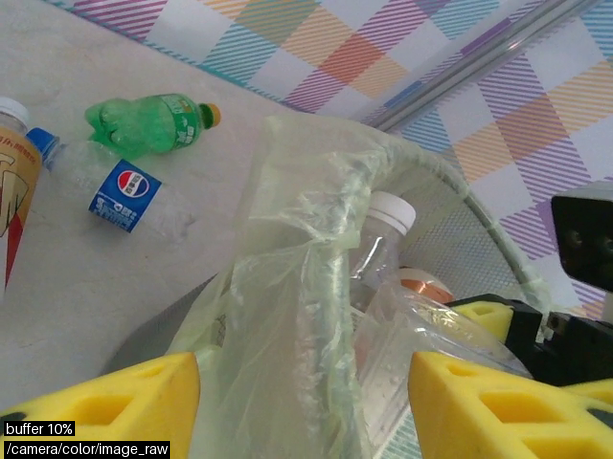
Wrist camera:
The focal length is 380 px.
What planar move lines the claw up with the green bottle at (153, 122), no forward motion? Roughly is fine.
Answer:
You'd go 151 millimeters to the left and 4 millimeters up.
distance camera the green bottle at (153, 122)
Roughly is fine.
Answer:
Maybe 383 millimeters.
